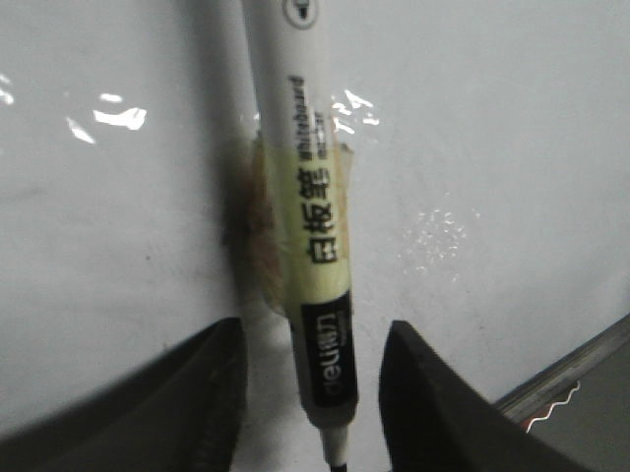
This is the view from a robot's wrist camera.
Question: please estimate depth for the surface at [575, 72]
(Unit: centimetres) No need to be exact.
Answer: 18 centimetres

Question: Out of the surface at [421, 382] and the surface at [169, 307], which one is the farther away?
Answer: The surface at [169, 307]

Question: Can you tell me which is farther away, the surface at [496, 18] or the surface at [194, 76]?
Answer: The surface at [496, 18]

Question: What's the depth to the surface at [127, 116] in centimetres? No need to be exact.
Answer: 9 centimetres

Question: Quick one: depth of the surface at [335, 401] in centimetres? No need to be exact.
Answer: 10 centimetres

